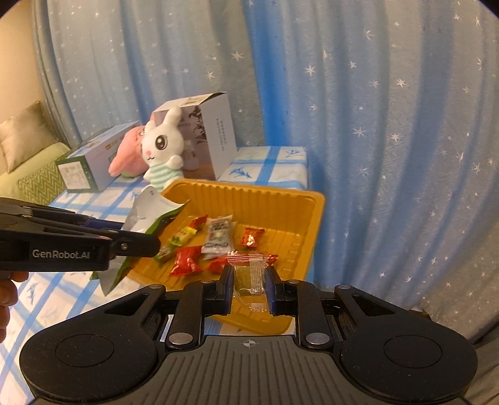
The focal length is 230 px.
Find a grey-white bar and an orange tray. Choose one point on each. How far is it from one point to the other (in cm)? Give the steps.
Grey-white bar: at (218, 237), depth ~ 34.6 cm
Orange tray: at (280, 199), depth ~ 34.9 cm
Gap in the image plane ~ 10.9 cm
Depth gap = 34.9 - 34.6 = 0.3 cm
Distance = sqrt(gap in the image plane**2 + depth gap**2) = sqrt(10.9**2 + 0.3**2) = 10.9 cm
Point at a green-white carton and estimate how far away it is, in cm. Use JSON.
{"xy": [84, 165], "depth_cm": 53.8}
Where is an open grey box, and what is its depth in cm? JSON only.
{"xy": [208, 137], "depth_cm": 48.3}
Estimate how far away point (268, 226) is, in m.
0.38
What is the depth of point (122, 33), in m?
0.60
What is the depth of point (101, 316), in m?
0.06
